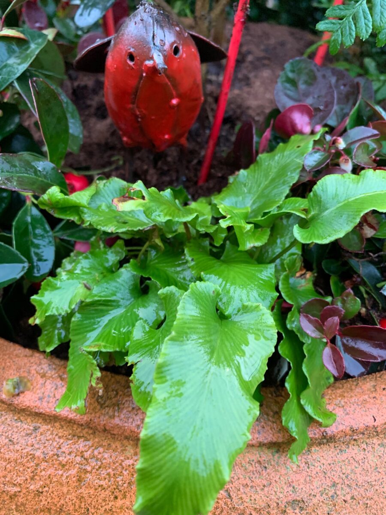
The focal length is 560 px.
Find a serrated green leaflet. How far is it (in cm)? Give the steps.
Position in the image: (294, 387)
Endpoints: (280, 302), (297, 461)
Size in pixels = sqrt((297 - 280)**2 + (461 - 302)**2) = 160 px
Physical size ~ 9.5 cm
Distance from the camera = focal length * physical size / size in pixels = 560 * 9.5 / 160 = 33.2 cm
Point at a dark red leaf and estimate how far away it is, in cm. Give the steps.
Position in the image: (244, 146)
Endpoints: (241, 168), (248, 120)
Size in pixels = sqrt((248 - 241)**2 + (168 - 120)**2) = 49 px
Physical size ~ 3.8 cm
Distance from the camera = focal length * physical size / size in pixels = 560 * 3.8 / 49 = 43.4 cm
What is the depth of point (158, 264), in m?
0.356
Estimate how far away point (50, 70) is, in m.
0.442
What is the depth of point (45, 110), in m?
0.379
